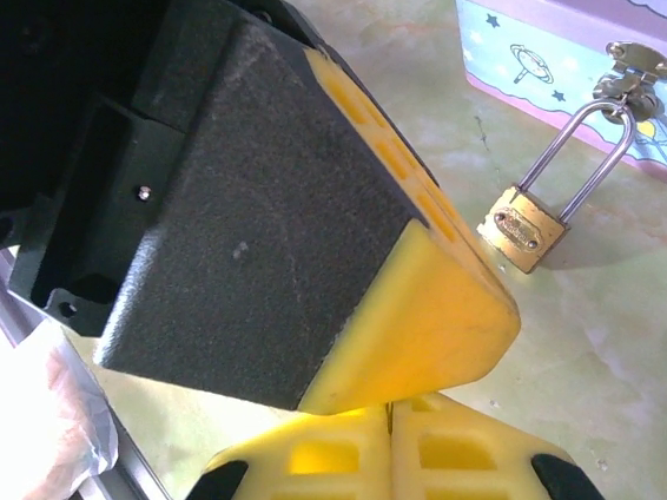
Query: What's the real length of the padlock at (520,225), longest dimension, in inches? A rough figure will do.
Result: Approximately 3 in
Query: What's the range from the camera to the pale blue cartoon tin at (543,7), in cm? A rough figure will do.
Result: Approximately 16 cm
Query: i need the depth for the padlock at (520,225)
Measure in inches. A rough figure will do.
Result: Approximately 7 in
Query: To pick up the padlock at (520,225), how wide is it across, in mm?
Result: Approximately 25 mm
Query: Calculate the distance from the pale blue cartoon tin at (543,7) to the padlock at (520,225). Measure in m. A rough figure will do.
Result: Approximately 0.08 m
